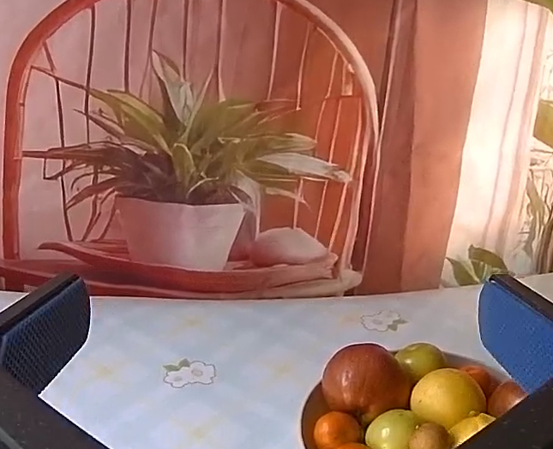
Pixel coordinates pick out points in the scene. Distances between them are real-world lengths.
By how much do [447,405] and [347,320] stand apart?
7.96 inches

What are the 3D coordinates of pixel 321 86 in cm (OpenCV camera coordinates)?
(4.6, -14.3, 65.6)

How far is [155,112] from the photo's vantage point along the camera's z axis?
64.7 cm

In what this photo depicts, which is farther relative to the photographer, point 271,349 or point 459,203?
point 459,203

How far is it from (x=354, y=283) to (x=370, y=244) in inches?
2.11

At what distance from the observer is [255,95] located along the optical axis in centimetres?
65.1

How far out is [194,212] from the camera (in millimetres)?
701

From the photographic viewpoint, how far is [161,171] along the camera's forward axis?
67.8 centimetres

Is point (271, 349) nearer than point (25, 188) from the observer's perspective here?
Yes

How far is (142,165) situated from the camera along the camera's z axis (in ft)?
2.21

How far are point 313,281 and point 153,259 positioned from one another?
0.19 meters

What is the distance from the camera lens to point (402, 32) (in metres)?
0.64

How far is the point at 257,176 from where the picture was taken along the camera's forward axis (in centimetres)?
69.2

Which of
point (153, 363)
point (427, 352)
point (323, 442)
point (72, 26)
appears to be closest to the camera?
point (323, 442)

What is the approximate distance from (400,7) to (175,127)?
267 millimetres

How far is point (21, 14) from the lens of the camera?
1.910 feet

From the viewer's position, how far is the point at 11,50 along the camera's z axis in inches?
23.58

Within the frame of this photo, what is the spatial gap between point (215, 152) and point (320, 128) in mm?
114

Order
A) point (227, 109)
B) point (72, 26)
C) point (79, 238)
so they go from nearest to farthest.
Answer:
1. point (72, 26)
2. point (227, 109)
3. point (79, 238)

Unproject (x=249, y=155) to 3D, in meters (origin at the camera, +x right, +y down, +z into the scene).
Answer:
(-0.029, -0.073, 0.680)

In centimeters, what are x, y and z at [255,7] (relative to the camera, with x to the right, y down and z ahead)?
(-2.1, -21.4, 60.8)

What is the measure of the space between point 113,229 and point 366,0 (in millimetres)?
372

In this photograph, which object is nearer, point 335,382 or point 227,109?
point 335,382
